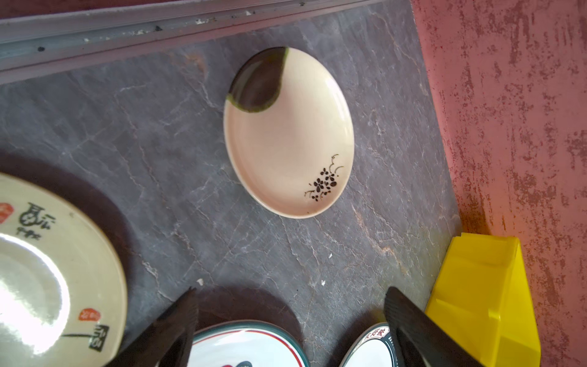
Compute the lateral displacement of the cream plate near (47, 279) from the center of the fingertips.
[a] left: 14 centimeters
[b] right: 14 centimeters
[a] left: 14 centimeters
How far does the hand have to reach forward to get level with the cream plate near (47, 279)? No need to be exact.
2 centimeters
